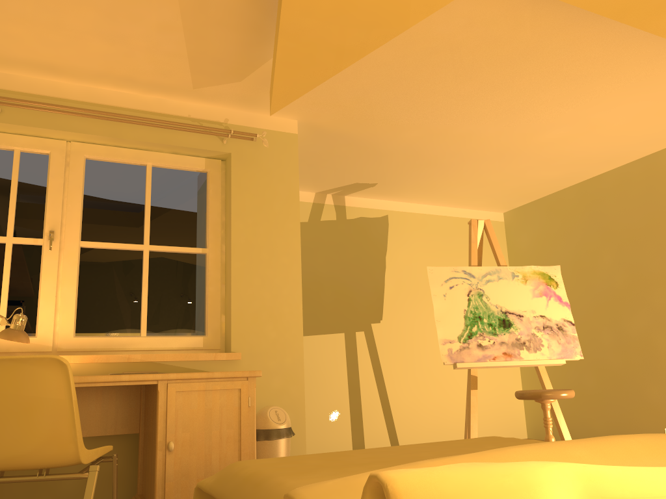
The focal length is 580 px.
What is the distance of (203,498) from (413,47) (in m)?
2.43

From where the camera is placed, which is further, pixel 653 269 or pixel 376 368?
pixel 376 368

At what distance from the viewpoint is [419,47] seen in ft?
10.3

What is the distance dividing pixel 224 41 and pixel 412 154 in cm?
204

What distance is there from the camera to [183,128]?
11.3 ft

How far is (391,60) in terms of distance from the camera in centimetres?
323

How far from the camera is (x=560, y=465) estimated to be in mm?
981

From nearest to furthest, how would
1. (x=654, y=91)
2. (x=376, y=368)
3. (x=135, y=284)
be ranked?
(x=135, y=284), (x=654, y=91), (x=376, y=368)

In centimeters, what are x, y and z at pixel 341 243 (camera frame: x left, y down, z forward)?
(-8, -6, 548)

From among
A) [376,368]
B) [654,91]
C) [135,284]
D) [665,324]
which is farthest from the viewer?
[376,368]

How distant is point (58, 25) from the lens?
281 cm

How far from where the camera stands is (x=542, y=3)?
9.15 ft

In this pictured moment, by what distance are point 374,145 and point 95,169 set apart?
2013 millimetres

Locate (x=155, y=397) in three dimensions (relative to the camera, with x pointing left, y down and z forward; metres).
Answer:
(0.84, 0.71, 2.74)

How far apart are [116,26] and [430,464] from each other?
2.58 m

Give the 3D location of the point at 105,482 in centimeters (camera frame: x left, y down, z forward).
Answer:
(118, 121, 299)

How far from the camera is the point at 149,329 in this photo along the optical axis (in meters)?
3.39

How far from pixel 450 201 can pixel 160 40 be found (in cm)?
367

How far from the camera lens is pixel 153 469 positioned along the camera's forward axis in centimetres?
265

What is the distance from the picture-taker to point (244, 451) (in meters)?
2.64

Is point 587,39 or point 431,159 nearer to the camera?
point 587,39

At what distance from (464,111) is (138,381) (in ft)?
8.82
